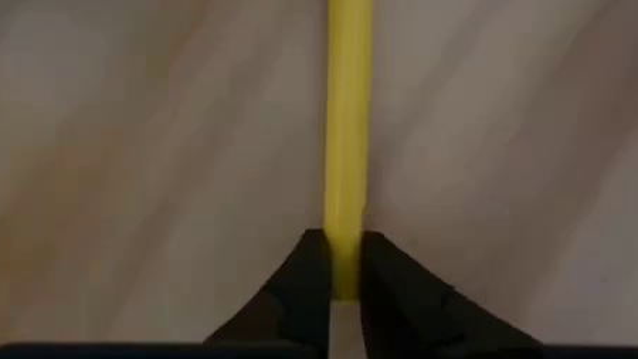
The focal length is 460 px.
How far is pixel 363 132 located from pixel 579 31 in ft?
0.195

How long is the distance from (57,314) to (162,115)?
4.8 centimetres

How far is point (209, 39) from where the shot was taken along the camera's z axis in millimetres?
100

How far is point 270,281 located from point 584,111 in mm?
86

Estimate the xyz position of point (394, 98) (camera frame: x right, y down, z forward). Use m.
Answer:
(0.017, -0.018, 0.105)

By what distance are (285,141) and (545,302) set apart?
0.072 metres

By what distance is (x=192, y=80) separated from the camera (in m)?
0.100

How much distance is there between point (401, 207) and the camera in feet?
0.346

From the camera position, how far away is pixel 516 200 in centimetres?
10.9

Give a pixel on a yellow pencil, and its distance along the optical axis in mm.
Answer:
(350, 88), 97 mm

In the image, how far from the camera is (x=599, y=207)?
11.1cm

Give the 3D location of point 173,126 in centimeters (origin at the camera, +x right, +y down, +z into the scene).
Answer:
(-3.2, -1.1, 9.9)

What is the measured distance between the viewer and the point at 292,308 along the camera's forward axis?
6.8cm

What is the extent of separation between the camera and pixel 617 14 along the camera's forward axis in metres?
0.111

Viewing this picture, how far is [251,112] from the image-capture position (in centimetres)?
10.1
